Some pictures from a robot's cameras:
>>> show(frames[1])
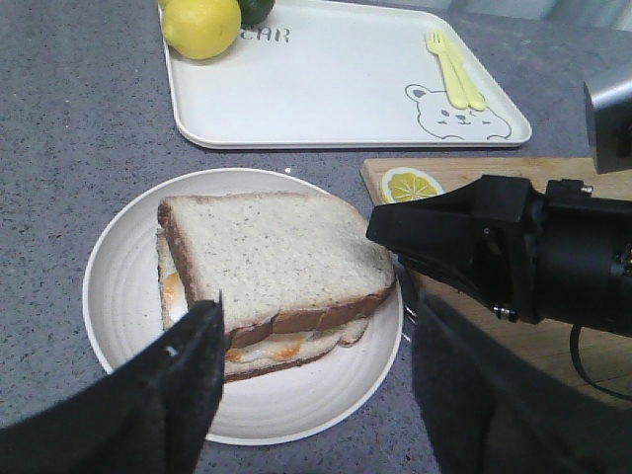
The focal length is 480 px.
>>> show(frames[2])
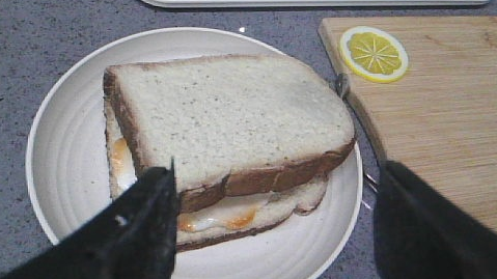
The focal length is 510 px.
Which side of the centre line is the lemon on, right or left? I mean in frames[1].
Left.

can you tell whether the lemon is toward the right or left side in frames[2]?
Right.

